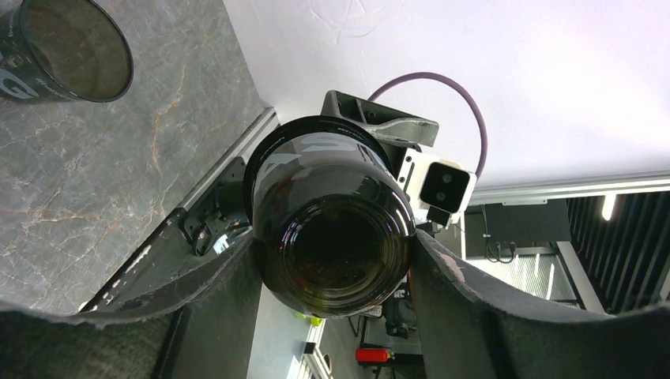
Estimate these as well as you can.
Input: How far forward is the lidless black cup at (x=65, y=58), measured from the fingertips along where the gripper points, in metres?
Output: 0.226 metres
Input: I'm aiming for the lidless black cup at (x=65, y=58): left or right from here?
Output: Left
